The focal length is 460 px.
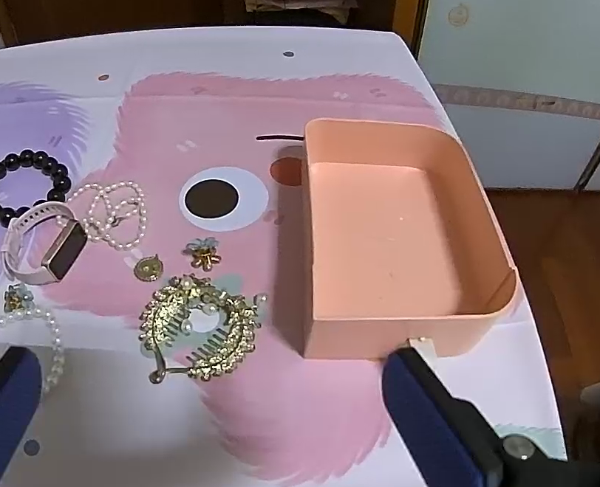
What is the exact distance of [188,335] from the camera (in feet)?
0.89

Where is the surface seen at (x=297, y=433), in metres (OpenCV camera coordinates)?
(0.002, 0.107, 0.241)

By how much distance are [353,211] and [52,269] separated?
0.22 meters

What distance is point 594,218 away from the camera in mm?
1345

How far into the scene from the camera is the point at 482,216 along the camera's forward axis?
1.000ft

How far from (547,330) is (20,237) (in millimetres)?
1201

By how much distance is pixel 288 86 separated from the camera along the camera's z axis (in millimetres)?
452

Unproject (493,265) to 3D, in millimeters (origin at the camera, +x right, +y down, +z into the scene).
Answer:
(133, 15, 287)

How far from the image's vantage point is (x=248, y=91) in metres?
0.44

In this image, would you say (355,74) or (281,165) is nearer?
(281,165)

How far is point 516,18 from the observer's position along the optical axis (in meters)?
0.87

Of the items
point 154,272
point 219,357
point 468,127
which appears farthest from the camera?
point 468,127

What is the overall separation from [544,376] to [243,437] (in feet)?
0.67

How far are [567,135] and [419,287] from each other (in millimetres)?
1201

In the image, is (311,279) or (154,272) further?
(154,272)

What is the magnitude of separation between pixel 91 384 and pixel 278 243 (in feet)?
0.52

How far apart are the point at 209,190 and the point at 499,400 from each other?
26.3cm

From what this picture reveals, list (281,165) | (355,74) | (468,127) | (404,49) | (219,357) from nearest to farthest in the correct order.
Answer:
1. (219,357)
2. (281,165)
3. (355,74)
4. (404,49)
5. (468,127)

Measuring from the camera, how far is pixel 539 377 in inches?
10.60

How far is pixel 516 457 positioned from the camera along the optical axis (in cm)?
7.2

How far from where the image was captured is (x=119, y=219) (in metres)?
0.32

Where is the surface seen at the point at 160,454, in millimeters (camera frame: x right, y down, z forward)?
(-73, 119, 223)

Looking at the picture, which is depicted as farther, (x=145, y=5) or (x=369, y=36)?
(x=145, y=5)
